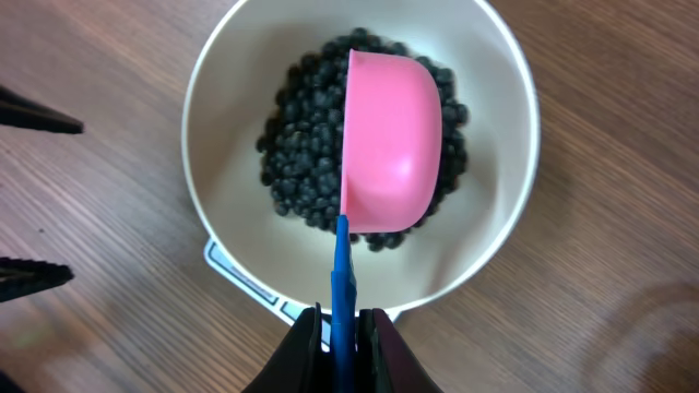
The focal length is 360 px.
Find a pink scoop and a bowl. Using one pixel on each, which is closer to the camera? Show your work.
Pink scoop: at (391, 145), depth ≈ 14.3 cm
Bowl: at (452, 31), depth ≈ 17.3 cm
Compare the depths: 14.3 < 17.3
Closer: pink scoop
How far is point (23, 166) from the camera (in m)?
0.337
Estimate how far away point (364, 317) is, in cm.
8.9
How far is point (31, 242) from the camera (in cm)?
34.5
